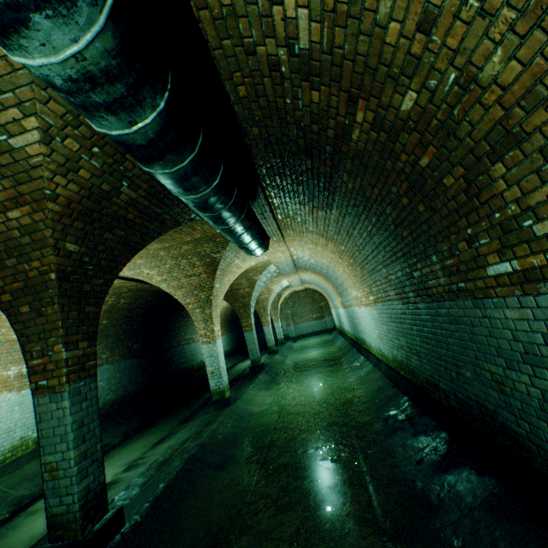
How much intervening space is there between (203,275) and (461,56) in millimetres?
7012

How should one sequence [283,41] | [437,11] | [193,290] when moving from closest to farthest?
1. [437,11]
2. [283,41]
3. [193,290]

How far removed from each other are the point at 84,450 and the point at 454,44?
504cm

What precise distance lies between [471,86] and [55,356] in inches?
183

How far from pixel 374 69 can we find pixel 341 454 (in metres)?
5.48

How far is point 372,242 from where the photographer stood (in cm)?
503

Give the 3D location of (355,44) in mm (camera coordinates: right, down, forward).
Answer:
(591, -1662, 1980)

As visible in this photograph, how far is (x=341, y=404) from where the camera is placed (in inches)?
275

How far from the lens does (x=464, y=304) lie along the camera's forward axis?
285cm

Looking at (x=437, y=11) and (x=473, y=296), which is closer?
(x=437, y=11)

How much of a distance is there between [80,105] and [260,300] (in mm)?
16413

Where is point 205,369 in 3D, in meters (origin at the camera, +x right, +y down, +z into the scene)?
(-4.53, 6.27, 18.00)

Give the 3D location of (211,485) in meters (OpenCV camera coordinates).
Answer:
(-1.01, 3.40, 4.40)

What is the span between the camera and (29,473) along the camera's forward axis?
6.62m

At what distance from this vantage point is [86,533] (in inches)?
120

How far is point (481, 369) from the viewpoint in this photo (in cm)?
287

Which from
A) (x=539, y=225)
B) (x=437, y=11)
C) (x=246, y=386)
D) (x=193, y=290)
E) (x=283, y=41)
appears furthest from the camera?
(x=246, y=386)

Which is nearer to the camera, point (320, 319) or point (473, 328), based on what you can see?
point (473, 328)

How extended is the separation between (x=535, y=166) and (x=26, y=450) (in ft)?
36.0

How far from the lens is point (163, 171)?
221cm

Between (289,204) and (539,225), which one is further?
(289,204)

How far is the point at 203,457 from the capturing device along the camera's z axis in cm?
510

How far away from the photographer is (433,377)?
14.0 feet
